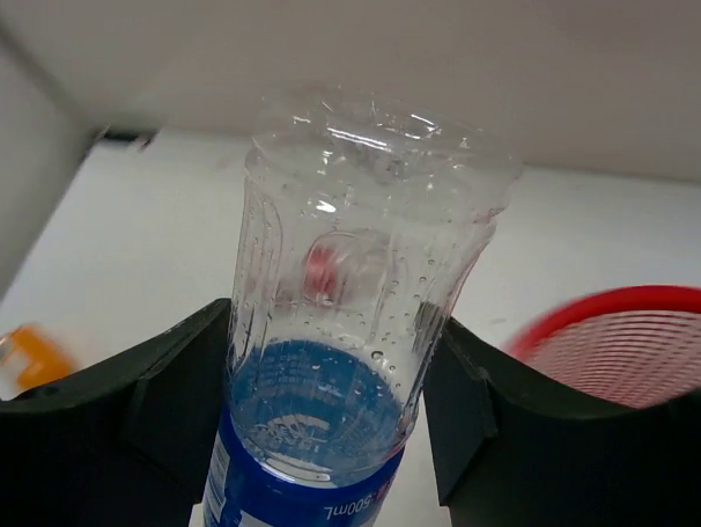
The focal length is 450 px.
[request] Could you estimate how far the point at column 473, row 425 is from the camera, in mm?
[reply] Roughly 88 mm from the viewpoint.
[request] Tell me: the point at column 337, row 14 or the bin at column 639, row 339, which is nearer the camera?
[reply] The closer one is the bin at column 639, row 339.
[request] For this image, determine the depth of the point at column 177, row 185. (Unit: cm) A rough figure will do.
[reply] Somewhere near 73 cm.
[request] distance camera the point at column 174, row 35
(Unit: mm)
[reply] Close to 558 mm.
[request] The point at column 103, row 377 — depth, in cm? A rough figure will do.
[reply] The depth is 8 cm.
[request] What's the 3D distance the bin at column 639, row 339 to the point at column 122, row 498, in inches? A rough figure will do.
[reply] Around 15 in.
